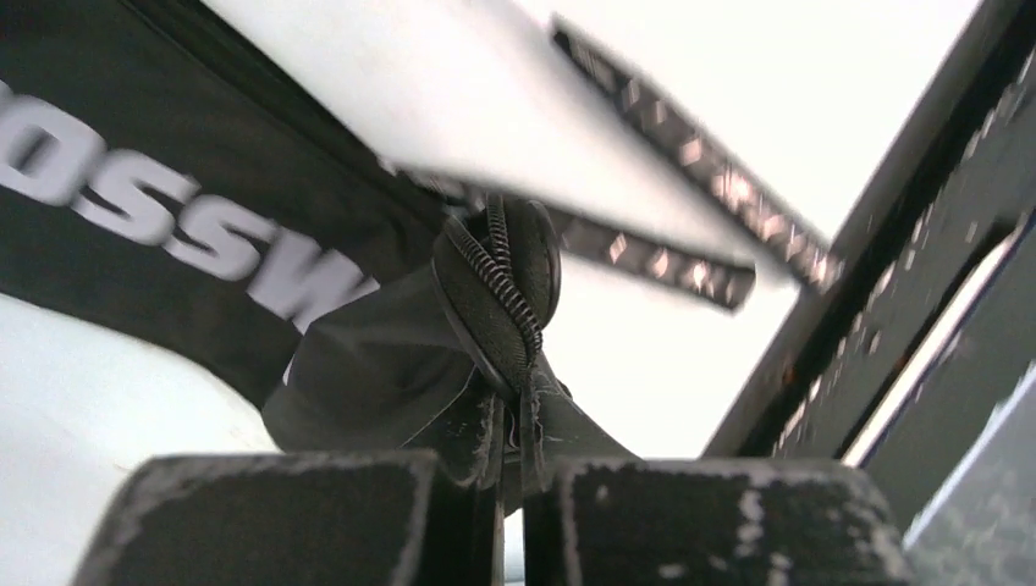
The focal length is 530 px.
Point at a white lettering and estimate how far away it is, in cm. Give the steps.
Position in the image: (227, 259)
Endpoints: (181, 218), (261, 258)
Span in pixels = sqrt((261 - 181)^2 + (258 - 218)^2) = 89 px
Physical span ≈ 4.7 cm
Depth = focal length * physical span / span in pixels = 530 * 4.7 / 89 = 28.0 cm
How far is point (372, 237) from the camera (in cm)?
29.4
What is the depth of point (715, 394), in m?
0.328
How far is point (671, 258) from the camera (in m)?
0.305
